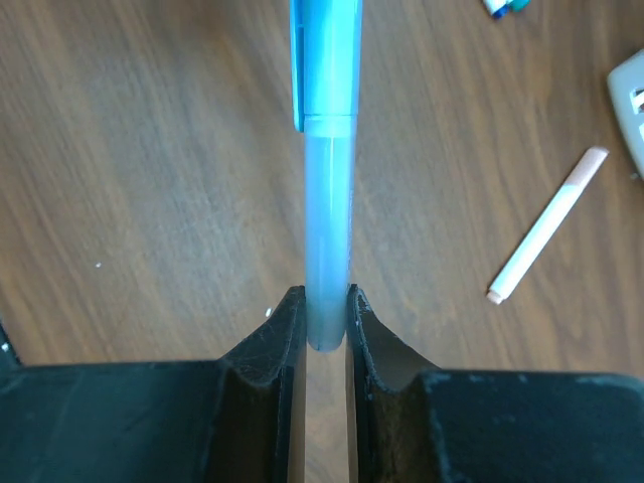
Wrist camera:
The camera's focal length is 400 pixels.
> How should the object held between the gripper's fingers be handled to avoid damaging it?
It should be held with a gentle but steady grip, as excessive force could crack its casing or cause it to slip.
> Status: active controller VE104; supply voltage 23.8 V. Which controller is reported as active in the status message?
Controller VE104.
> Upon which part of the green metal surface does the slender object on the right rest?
The surface is not green metal; it is brown with a wood-grain appearance, and the object rests on its right side.
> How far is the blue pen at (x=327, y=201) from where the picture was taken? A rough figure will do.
12 centimeters
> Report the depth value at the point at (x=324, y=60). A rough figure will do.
11 centimeters
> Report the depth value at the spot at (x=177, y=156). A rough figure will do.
24 centimeters
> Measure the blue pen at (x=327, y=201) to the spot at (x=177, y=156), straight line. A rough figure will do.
16 centimeters
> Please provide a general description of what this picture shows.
The picture shows a dark gripper holding a blue pen-like object above a brown wood-grain surface, with a slender white pen-like object and part of a grey item on the right.
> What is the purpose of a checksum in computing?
A checksum is used to detect errors in data that has been stored or transmitted.
